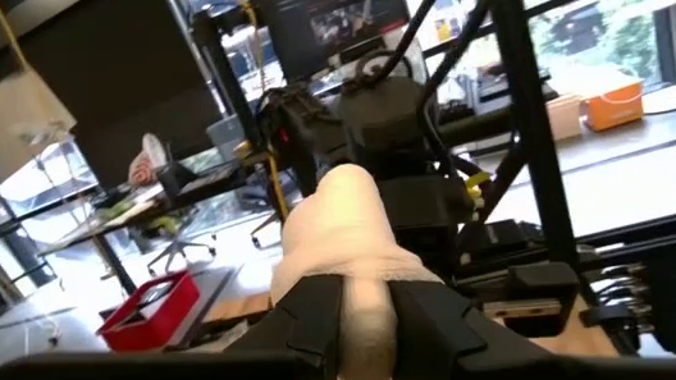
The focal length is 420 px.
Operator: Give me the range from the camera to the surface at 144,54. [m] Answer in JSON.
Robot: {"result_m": 3.309}
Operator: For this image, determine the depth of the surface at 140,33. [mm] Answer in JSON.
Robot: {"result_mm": 3261}
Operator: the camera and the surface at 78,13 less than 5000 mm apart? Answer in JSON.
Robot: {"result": true}
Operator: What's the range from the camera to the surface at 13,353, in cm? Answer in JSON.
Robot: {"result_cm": 308.7}
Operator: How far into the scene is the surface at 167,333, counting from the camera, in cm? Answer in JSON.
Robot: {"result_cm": 242.6}
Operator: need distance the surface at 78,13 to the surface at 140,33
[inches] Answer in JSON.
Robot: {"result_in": 21.6}
